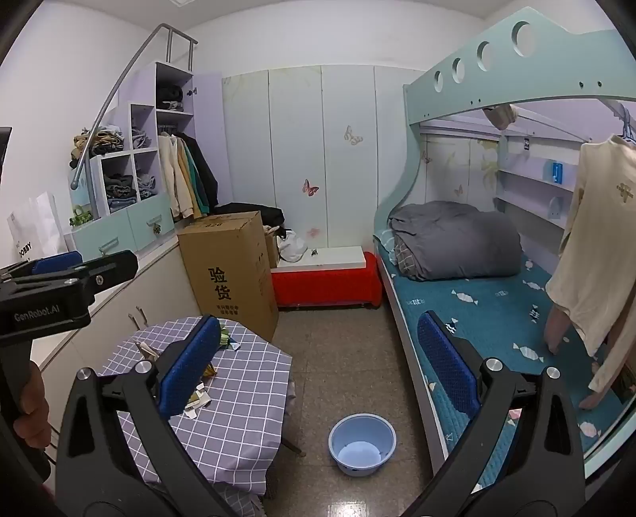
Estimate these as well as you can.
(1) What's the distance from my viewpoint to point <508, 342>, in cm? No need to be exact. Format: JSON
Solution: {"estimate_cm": 76}
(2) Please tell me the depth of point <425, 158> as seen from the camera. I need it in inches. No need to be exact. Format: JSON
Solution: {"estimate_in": 66}
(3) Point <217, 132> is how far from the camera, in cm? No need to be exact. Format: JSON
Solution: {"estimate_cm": 161}
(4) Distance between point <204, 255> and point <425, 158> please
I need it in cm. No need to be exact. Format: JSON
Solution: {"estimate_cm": 168}
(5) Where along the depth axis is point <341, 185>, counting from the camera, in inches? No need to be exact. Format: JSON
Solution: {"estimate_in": 71}
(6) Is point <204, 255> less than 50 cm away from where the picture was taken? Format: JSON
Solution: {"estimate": false}
